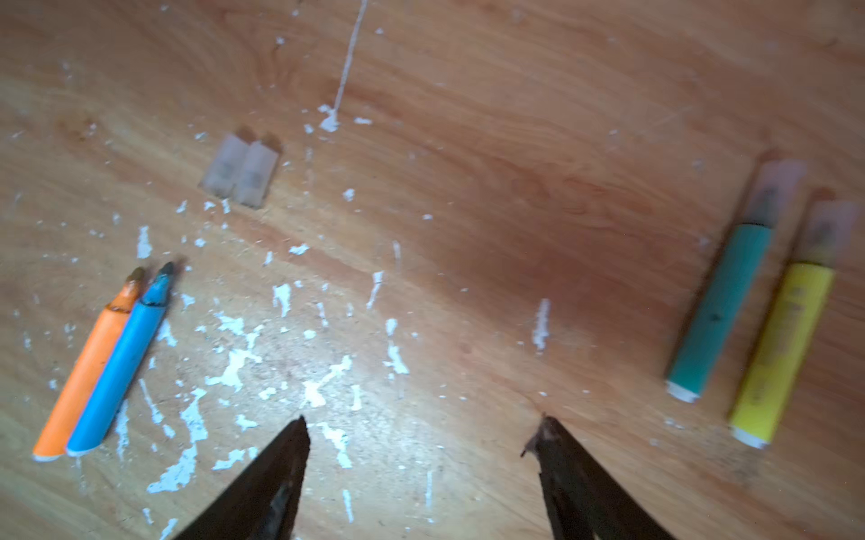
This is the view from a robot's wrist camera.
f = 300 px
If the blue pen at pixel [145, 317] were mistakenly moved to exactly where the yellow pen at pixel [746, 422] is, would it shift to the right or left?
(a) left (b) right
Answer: (b)
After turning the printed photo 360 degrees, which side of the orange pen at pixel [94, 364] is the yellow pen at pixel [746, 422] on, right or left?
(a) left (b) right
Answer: (b)
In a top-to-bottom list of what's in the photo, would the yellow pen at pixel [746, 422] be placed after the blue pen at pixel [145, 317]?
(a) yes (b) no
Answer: (a)
